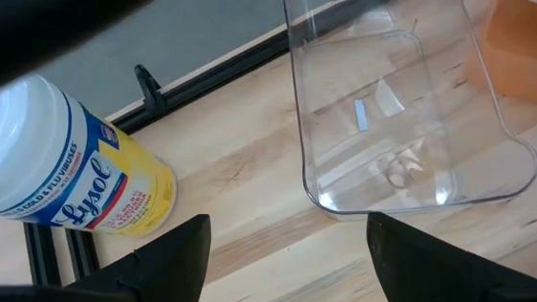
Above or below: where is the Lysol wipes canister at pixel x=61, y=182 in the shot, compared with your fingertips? above
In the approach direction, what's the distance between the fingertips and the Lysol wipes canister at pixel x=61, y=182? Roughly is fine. 11 cm
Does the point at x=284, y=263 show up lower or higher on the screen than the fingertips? lower
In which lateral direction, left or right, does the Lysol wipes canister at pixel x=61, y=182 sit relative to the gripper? left
